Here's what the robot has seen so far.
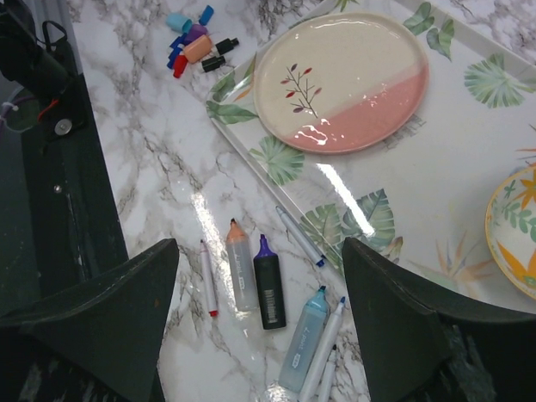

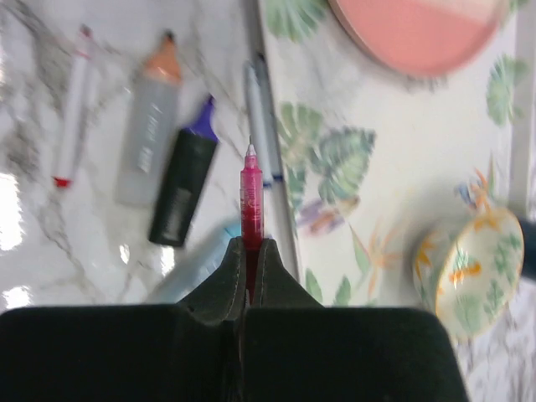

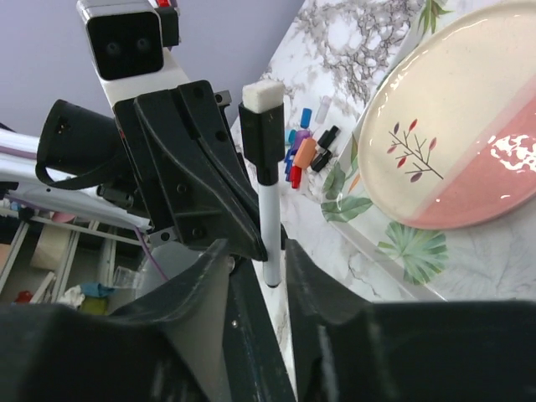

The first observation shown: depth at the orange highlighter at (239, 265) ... 364mm
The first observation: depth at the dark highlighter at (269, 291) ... 347mm
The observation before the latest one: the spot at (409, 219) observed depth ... 308mm
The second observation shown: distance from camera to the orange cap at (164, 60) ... 188mm
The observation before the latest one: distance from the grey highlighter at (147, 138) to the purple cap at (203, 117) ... 36mm
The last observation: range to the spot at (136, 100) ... 191mm
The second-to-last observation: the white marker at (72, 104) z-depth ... 180mm
